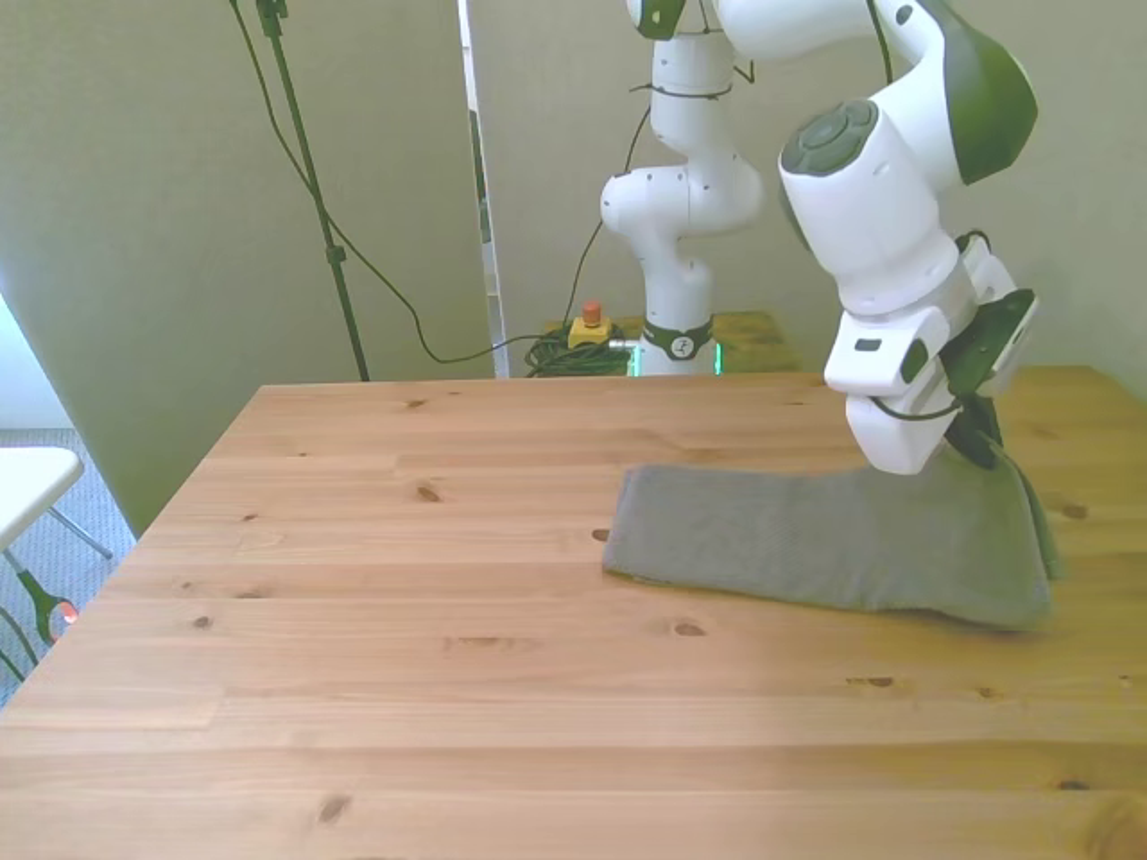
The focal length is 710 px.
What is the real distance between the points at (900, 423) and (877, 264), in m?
0.120
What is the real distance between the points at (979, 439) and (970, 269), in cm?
14.5
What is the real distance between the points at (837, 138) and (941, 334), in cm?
16.1
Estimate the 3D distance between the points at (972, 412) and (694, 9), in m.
0.529
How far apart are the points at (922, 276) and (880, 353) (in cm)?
5.9
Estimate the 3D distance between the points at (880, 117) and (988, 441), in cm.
30.5
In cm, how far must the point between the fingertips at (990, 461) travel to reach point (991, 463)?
2.0
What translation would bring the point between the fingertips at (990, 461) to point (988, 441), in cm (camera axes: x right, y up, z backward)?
-1.7, 1.8, 2.6
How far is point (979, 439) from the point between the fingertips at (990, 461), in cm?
4.8
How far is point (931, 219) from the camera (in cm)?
48.2
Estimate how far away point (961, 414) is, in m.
0.586
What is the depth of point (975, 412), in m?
0.596
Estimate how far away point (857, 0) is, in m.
0.597
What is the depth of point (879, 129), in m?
0.457
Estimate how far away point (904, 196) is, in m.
0.466
